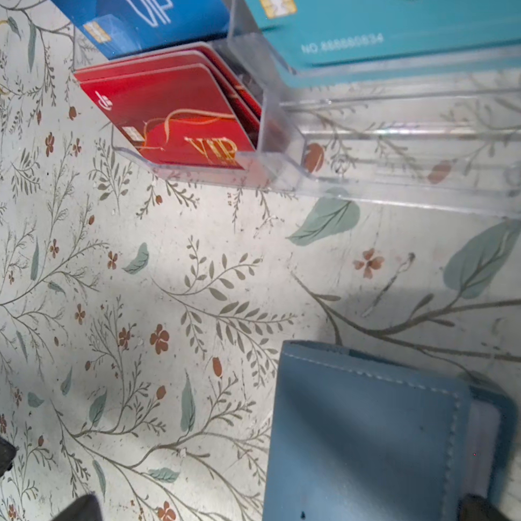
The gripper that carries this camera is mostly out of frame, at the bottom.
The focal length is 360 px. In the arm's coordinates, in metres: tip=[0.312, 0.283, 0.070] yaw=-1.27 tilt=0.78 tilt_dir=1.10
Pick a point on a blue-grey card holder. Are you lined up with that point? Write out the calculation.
Blue-grey card holder: at (391, 437)
Spot straight below the gripper: (322, 482)
Offset right in the image ≈ 0.023 m
Offset up in the image ≈ 0.018 m
Image right, in the arm's axes = (cos(yaw), sin(yaw)) = (cos(-1.27), sin(-1.27)) = (0.296, -0.955)
Image up, in the arm's axes = (-sin(yaw), cos(yaw)) = (0.955, 0.296)
Move = offset right × image right + offset up × image up = 0.023 × (0.296, -0.955) + 0.018 × (0.955, 0.296) = (0.024, -0.017) m
Goal = tip + move = (0.312, 0.283) + (0.024, -0.017) = (0.336, 0.266) m
Length of the move = √(0.024² + (-0.017)²) = 0.029 m
Lined up (within 0.02 m)? 0.029 ≥ 0.02, so no
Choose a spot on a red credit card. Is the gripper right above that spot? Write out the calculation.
Red credit card: at (169, 110)
Spot straight below the gripper: (322, 482)
Offset right in the image ≈ -0.065 m
Offset up in the image ≈ 0.130 m
Image right, in the arm's axes = (cos(yaw), sin(yaw)) = (cos(-1.27), sin(-1.27)) = (0.296, -0.955)
Image up, in the arm's axes = (-sin(yaw), cos(yaw)) = (0.955, 0.296)
Move = offset right × image right + offset up × image up = -0.065 × (0.296, -0.955) + 0.130 × (0.955, 0.296) = (0.105, 0.101) m
Goal = tip + move = (0.312, 0.283) + (0.105, 0.101) = (0.417, 0.384) m
Length of the move = √(0.105² + 0.101²) = 0.146 m
Lined up (within 0.02 m)? 0.146 ≥ 0.02, so no
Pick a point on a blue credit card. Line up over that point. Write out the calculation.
Blue credit card: at (126, 23)
Spot straight below the gripper: (322, 482)
Offset right in the image ≈ -0.074 m
Offset up in the image ≈ 0.160 m
Image right, in the arm's axes = (cos(yaw), sin(yaw)) = (cos(-1.27), sin(-1.27)) = (0.296, -0.955)
Image up, in the arm's axes = (-sin(yaw), cos(yaw)) = (0.955, 0.296)
Move = offset right × image right + offset up × image up = -0.074 × (0.296, -0.955) + 0.160 × (0.955, 0.296) = (0.131, 0.118) m
Goal = tip + move = (0.312, 0.283) + (0.131, 0.118) = (0.443, 0.401) m
Length of the move = √(0.131² + 0.118²) = 0.176 m
Lined up to begin with (within 0.02 m)? 0.176 ≥ 0.02, so no
